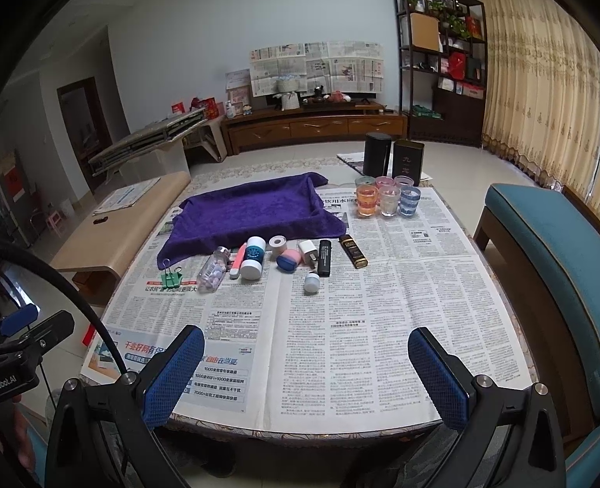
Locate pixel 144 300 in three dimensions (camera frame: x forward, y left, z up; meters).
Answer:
(0.387, 0.303, -0.103)

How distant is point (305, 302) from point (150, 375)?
0.970 feet

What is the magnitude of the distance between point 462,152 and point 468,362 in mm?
2574

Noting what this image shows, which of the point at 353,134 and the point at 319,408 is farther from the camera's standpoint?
the point at 353,134

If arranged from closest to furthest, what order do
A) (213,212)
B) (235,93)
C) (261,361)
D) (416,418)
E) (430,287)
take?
(416,418) < (261,361) < (430,287) < (213,212) < (235,93)

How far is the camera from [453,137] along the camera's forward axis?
6.877 feet

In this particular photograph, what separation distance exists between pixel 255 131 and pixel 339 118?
32.17 inches

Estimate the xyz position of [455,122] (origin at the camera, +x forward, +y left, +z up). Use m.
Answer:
(1.983, -1.677, 1.372)

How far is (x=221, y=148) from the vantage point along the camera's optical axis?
2174 millimetres

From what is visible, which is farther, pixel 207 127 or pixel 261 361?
pixel 207 127

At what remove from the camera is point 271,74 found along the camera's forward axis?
189.4cm

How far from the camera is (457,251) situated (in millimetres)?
388

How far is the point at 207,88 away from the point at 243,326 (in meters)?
2.79

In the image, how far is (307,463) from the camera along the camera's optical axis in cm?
42.1

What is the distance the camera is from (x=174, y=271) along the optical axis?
17.31 inches

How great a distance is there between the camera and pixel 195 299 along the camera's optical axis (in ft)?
1.23

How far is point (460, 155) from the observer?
1.90 m

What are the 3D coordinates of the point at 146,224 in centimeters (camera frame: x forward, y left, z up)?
(56.5, 42.5, 6.1)

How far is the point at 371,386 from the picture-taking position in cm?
24.0

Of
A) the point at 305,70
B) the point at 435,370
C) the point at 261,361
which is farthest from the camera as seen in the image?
the point at 305,70

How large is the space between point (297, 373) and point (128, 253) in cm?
49.4

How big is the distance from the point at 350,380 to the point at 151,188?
2.719 ft

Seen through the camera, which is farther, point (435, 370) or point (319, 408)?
point (319, 408)
